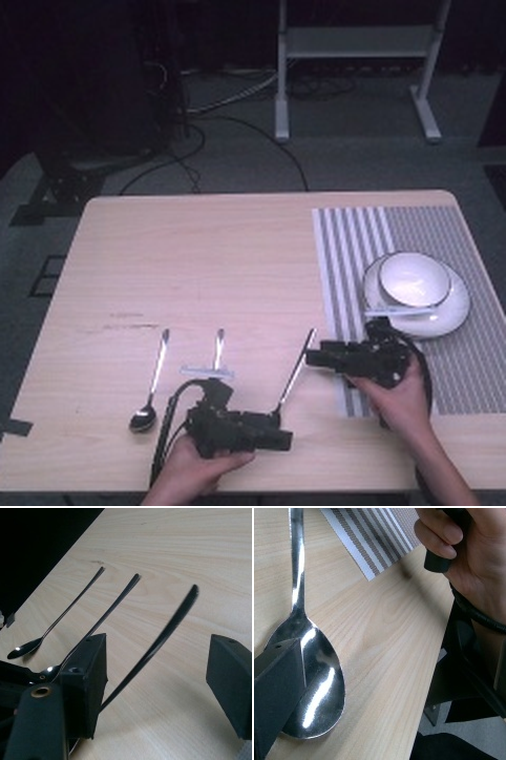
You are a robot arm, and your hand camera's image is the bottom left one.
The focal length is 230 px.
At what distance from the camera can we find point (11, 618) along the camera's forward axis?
48.6 cm

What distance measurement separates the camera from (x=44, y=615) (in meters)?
0.376

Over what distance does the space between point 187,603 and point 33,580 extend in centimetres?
58.3

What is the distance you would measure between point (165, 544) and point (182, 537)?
22 millimetres

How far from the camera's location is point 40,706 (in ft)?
0.201

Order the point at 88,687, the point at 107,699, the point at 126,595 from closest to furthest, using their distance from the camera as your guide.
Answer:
the point at 88,687 < the point at 107,699 < the point at 126,595

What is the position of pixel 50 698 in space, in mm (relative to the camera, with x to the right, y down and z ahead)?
(-21, 18, 65)

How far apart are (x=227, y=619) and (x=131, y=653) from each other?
81 mm

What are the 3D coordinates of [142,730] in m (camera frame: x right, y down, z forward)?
(0.011, 0.063, 0.149)

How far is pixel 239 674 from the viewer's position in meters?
0.075

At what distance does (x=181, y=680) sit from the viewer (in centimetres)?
15.1

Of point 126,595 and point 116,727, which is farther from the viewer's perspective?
point 126,595

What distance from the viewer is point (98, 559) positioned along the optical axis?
36.7 centimetres

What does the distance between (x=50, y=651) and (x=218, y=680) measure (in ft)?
0.794

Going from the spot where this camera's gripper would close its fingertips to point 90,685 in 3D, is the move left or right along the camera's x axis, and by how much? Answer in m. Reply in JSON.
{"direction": "left", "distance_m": 0.025}

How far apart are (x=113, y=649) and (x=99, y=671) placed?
0.413 feet

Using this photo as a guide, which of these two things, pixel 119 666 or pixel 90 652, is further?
pixel 119 666

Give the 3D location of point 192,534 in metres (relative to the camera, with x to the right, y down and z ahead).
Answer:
(0.070, -0.105, 0.238)

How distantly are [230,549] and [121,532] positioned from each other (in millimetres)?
225

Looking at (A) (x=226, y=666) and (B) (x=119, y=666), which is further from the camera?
(B) (x=119, y=666)

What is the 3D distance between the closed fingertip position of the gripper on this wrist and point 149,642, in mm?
77

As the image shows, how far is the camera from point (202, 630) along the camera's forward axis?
16.3 centimetres

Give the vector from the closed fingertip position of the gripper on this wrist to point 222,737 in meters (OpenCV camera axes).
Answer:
(0.037, 0.048, 0.005)

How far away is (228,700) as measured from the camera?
0.275ft

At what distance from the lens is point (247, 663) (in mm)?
73

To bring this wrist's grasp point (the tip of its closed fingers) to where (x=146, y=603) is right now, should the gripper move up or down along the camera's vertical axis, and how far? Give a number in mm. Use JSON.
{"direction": "up", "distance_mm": 37}

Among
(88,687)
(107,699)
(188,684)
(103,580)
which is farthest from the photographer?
(103,580)
